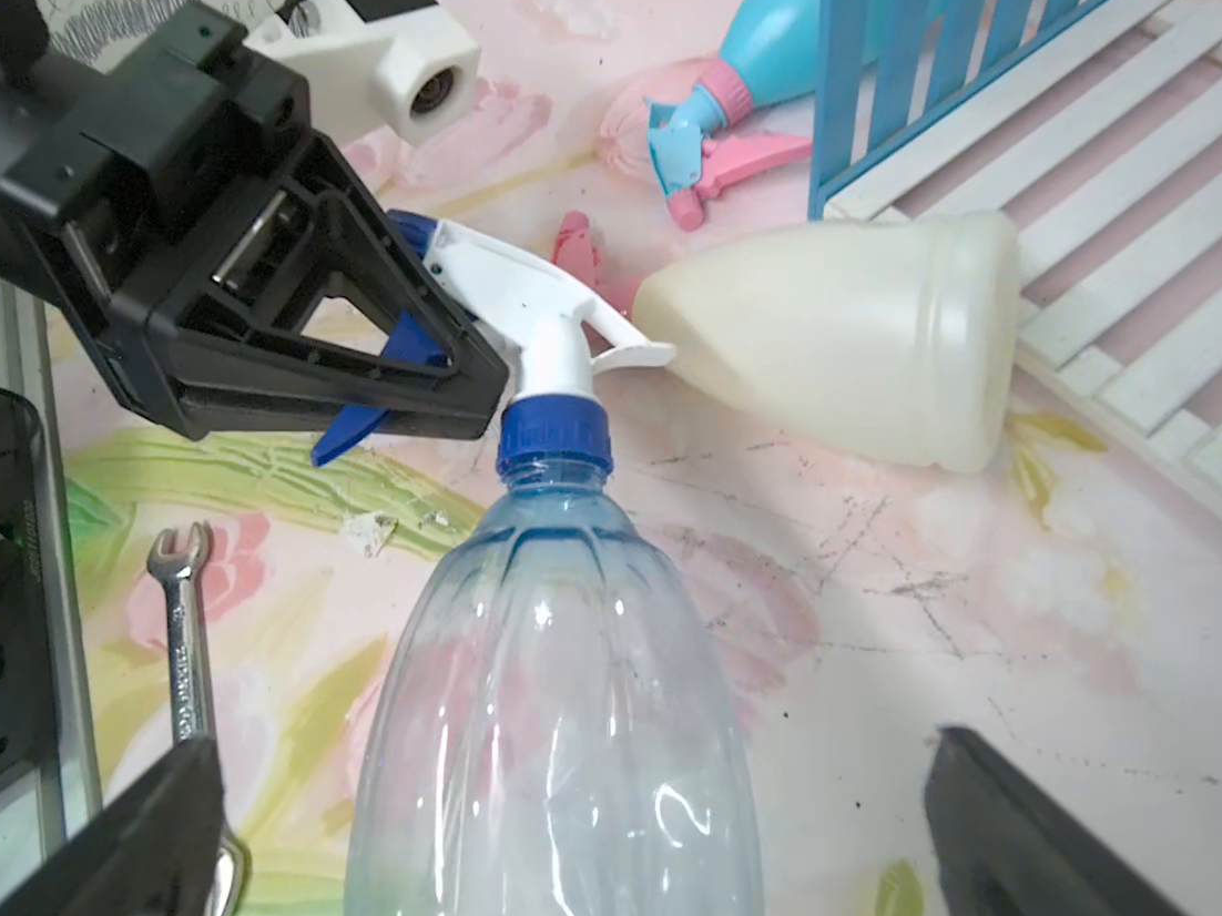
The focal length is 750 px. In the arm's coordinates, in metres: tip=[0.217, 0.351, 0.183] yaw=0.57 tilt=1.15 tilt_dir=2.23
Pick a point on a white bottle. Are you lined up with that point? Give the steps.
White bottle: pixel (845, 327)
Going straight down, the gripper lands at: (620, 837)
Error right in the picture ≈ 0.072 m
Error up in the picture ≈ 0.135 m
Picture right, in the arm's axes = (cos(yaw), sin(yaw)) = (cos(0.57), sin(0.57)) = (0.842, 0.540)
Picture up, in the arm's axes = (-sin(yaw), cos(yaw)) = (-0.540, 0.842)
Move = error right × picture right + error up × picture up = 0.072 × (0.842, 0.540) + 0.135 × (-0.540, 0.842) = (-0.012, 0.153) m
Target = tip + move = (0.217, 0.351) + (-0.012, 0.153) = (0.205, 0.504) m
Length of the move = √((-0.012)² + 0.153²) = 0.153 m
Lined up (within 0.02 m)? 0.153 ≥ 0.02, so no
